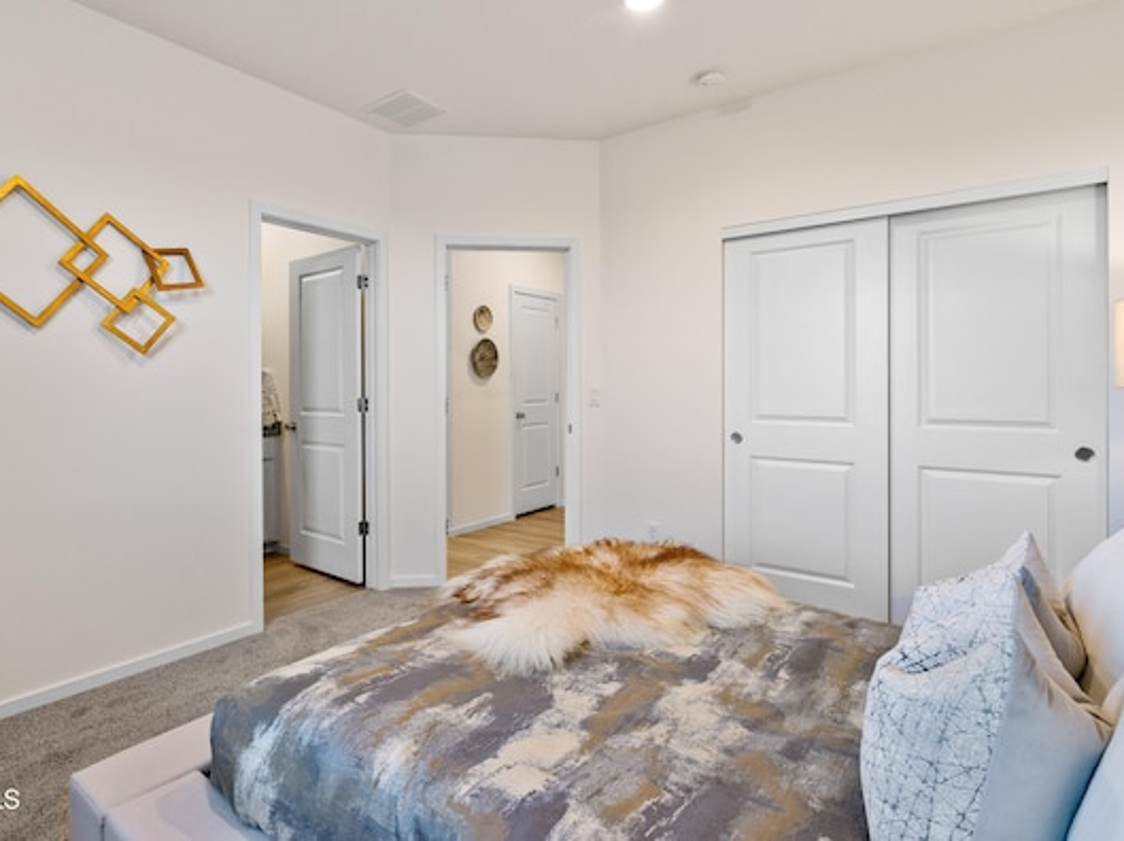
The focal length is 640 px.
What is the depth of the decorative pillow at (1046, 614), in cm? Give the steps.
Edges: (1009, 545), (1086, 662)
Real size ≈ 25.8 cm
Size in pixels = √((1086 - 1009)² + (662 - 545)²) = 140 px
Depth = focal length × real size / size in pixels = 640 × 25.8 / 140 = 117.9 cm
